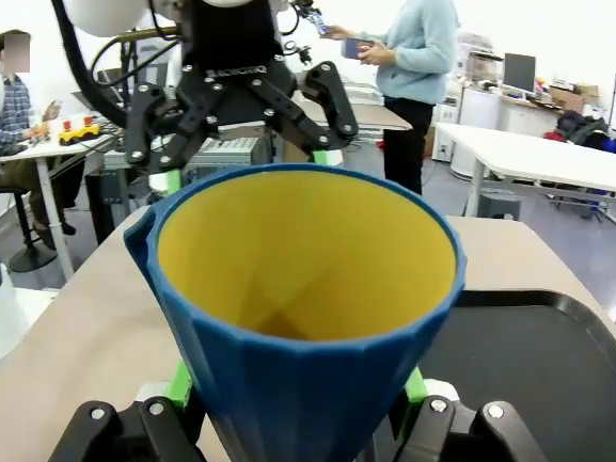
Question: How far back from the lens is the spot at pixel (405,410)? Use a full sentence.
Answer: The camera sees the spot at pixel (405,410) at a depth of 9.9 centimetres.

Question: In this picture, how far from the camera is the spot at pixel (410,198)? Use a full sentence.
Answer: From where the picture was taken, the spot at pixel (410,198) is about 10.5 centimetres away.

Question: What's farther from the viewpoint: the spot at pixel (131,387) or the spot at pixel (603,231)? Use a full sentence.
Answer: In this photo, of the spot at pixel (131,387) and the spot at pixel (603,231), the more distant one is the spot at pixel (603,231).

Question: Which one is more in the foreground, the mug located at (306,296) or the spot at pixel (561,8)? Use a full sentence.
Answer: Of the mug located at (306,296) and the spot at pixel (561,8), the shallower in depth is the mug located at (306,296).

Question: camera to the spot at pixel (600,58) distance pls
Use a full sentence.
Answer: From the lens, the spot at pixel (600,58) is about 327.3 centimetres away.

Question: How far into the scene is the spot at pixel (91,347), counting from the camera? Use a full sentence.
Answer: The spot at pixel (91,347) lies at roughly 28.1 centimetres from the camera.

